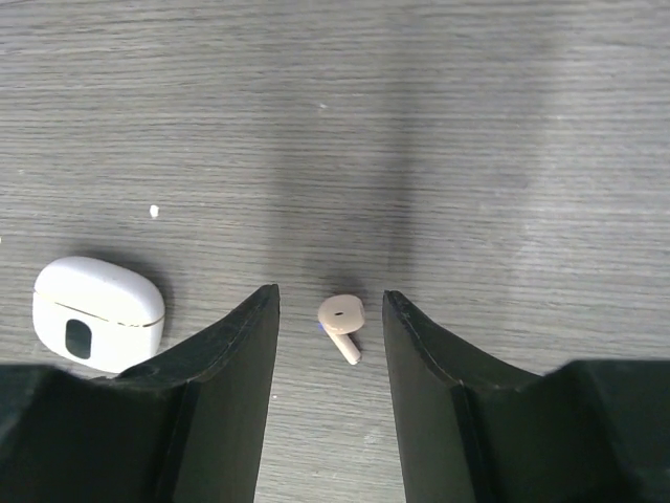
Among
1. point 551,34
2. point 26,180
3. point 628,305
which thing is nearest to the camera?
point 551,34

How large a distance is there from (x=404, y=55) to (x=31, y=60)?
0.471 feet

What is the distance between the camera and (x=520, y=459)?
0.046 m

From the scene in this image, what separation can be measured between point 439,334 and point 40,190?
17.5 centimetres

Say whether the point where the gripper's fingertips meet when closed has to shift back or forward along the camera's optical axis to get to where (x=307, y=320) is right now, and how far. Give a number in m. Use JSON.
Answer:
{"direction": "forward", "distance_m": 0.023}

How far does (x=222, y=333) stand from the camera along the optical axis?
3.89 inches

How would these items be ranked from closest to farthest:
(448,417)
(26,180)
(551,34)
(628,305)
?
(448,417) < (551,34) < (628,305) < (26,180)

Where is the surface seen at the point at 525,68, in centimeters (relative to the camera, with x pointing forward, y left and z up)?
(13.4, -6.2, 6.0)

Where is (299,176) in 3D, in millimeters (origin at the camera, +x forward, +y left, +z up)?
(156, 14, 28)

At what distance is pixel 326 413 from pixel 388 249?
3.21 inches

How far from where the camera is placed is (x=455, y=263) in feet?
0.512

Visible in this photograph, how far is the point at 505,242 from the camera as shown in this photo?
151 mm

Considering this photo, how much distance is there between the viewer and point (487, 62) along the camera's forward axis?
13.5 cm

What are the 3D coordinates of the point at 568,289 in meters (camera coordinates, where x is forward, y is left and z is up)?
(0.152, -0.087, -0.015)

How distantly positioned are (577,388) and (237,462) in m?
0.079

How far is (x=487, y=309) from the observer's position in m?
0.159

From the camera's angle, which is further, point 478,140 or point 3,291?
point 3,291

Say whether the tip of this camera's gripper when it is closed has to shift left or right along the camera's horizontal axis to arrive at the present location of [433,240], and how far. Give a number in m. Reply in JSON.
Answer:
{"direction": "right", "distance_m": 0.039}

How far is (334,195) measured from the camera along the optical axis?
0.511ft

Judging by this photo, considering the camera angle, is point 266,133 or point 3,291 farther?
point 3,291

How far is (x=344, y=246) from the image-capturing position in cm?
16.1

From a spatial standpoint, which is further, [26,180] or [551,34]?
[26,180]

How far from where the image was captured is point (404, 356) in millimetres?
100

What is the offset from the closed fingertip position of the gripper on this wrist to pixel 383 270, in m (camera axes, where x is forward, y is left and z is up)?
(0.012, -0.021, 0.010)

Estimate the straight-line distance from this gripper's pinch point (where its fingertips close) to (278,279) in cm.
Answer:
2.9

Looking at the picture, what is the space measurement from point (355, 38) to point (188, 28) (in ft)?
0.199

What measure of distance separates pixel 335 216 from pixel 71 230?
0.117 meters
